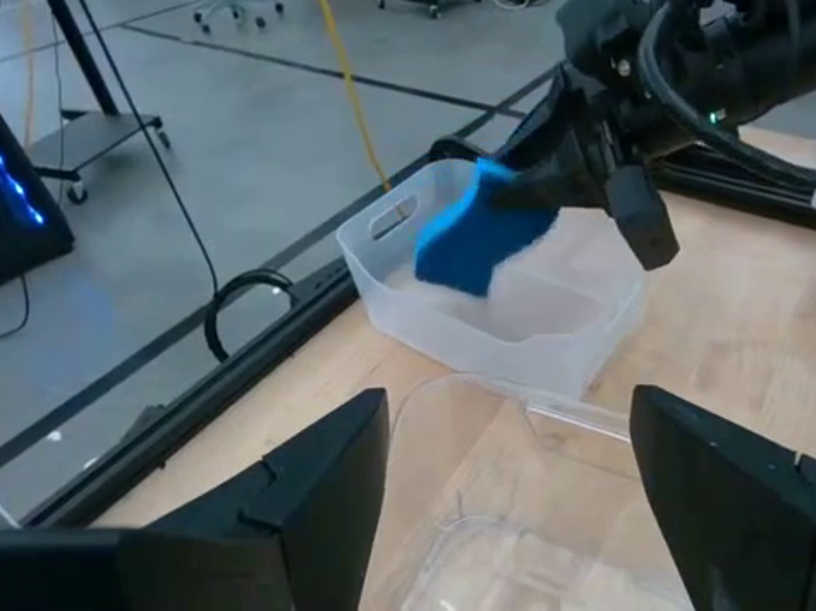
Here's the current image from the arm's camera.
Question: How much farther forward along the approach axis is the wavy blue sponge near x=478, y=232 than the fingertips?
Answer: About 26.3 cm

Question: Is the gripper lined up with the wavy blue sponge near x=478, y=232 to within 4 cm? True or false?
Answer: True

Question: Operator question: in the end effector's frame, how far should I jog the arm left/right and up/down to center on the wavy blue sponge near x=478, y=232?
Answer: Right by 0.4 cm, down by 2.3 cm

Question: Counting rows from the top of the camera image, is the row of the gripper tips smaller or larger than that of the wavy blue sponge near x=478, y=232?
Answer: Larger

